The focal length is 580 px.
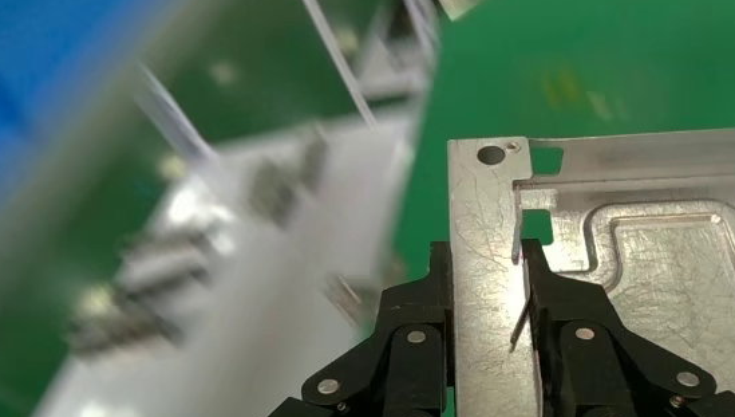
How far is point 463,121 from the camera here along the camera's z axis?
58.7 cm

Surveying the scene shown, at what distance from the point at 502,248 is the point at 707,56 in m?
0.482

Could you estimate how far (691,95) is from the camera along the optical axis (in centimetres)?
48.7

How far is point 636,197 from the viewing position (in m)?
0.194

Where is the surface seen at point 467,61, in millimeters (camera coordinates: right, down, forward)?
(115, -166, 662)

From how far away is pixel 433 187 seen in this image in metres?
0.535

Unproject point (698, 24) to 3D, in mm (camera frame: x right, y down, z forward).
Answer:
(329, -184, 553)

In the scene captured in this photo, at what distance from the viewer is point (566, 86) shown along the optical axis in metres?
0.563

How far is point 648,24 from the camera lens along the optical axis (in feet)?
1.910

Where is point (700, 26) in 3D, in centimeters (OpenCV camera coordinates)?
(33.0, -18.2, 55.0)

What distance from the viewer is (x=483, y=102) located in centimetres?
59.6

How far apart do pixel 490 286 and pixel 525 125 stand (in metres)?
0.426

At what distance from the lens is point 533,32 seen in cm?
65.3

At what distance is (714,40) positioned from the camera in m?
0.528
